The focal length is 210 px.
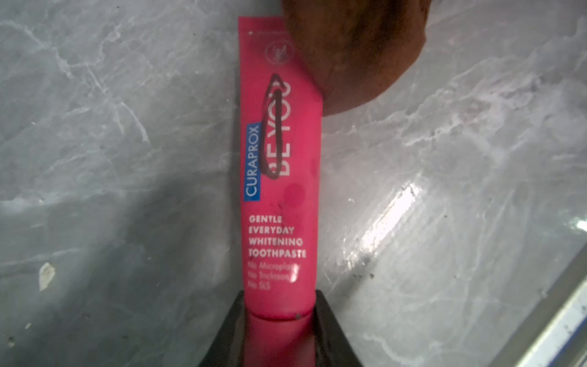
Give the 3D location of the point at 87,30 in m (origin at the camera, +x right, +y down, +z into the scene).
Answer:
(-0.117, -0.086, 0.121)

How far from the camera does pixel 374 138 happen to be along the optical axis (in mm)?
109

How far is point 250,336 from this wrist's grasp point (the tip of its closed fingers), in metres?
0.020

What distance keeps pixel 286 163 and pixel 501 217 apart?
0.369ft

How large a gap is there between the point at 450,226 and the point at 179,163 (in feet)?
0.477

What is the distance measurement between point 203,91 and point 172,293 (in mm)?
103

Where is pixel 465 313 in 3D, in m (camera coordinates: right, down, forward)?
(0.088, 0.059, 0.100)

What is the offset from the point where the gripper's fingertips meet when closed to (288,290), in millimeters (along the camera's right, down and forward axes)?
(1, -10, -11)

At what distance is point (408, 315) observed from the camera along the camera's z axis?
101 mm

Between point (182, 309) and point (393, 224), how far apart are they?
116mm

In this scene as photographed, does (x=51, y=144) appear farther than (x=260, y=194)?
Yes

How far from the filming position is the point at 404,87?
11.1cm

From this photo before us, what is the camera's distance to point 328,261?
0.105 meters

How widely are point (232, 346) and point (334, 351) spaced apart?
0.034 meters

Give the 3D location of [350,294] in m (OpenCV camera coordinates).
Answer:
(0.033, 0.052, 0.103)

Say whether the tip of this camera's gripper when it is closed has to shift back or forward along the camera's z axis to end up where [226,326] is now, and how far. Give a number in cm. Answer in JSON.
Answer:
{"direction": "back", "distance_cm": 1.9}

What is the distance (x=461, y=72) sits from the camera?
11.0 centimetres

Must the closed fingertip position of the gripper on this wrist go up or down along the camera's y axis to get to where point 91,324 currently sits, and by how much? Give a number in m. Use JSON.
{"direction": "down", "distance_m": 0.019}

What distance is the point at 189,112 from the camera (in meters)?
0.115

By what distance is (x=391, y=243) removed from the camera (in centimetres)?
10.4

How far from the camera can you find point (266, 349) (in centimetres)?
8.0

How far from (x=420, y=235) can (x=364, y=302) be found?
0.141ft

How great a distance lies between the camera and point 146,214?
0.364 feet

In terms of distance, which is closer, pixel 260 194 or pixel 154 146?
pixel 260 194

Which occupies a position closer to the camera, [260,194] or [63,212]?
[260,194]
